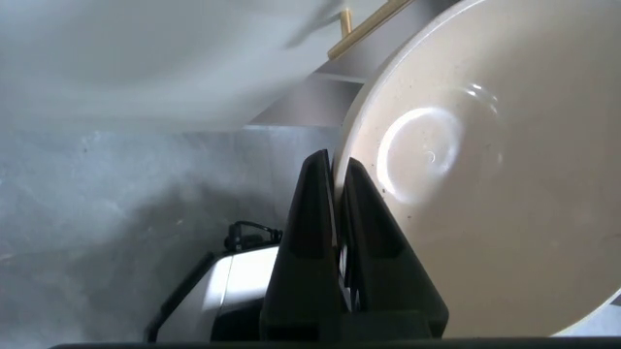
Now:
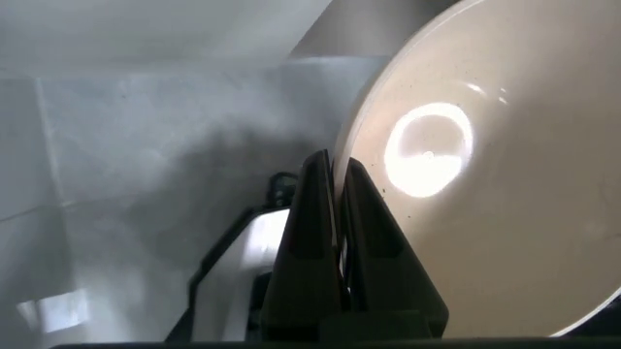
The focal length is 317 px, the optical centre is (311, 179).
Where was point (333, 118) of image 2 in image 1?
[279, 176]
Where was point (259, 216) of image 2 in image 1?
[221, 259]
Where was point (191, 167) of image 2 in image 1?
[147, 218]
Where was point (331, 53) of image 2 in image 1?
[280, 123]
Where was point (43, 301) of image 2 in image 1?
out of view
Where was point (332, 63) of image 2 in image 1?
[279, 130]
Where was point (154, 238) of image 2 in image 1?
[101, 292]
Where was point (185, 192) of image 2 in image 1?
[138, 243]
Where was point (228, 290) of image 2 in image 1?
[189, 332]
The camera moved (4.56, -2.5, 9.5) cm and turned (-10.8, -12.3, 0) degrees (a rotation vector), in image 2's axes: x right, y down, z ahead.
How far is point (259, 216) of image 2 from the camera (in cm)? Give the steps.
Match in image 1: (221, 259)
Lens distortion: small
Without the rotation = (221, 259) rotated by (10.8, 12.3, 0) degrees = (293, 196)
Parallax in x = 293 − 259 = 34 px
Pixels from centre = 293 − 311 = -18 px
Depth = (focal length × move right − pixels from centre × move ahead) / parallax = (317 × 4.56 − (-18) × 9.5) / 34 = (1445.52 − (-171)) / 34 = 1616.52 / 34 = 47.5 cm
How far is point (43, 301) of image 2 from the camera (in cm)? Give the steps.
Match in image 1: out of view, so can't triangulate
Depth by eye ≈ 52.8 cm
